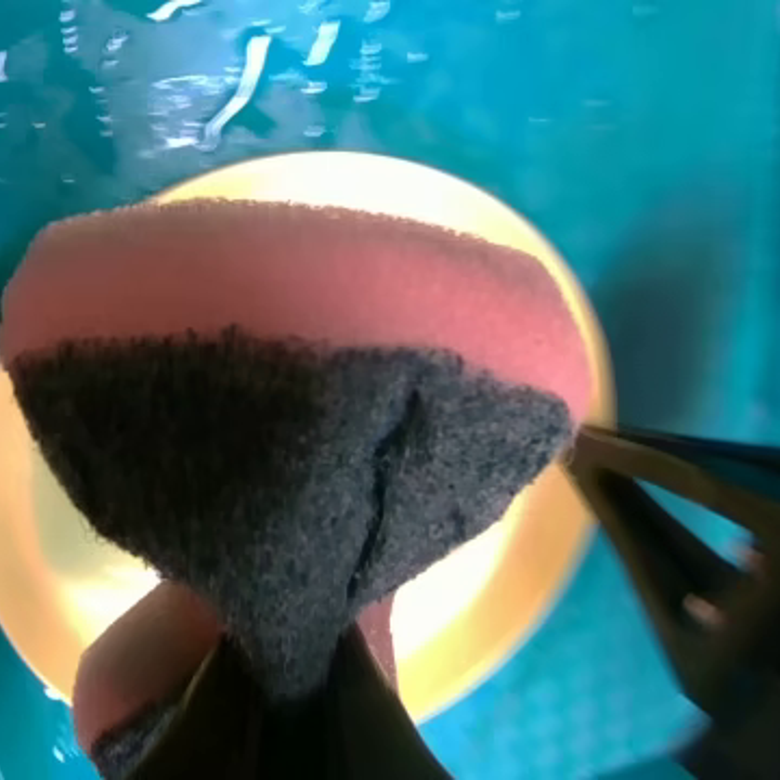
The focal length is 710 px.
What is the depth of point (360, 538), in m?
0.071
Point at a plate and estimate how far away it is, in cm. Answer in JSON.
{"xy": [61, 581], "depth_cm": 21.2}
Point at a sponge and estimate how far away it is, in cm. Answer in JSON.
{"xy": [297, 369], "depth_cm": 6.3}
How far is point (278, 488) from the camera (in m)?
0.067
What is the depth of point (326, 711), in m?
0.066
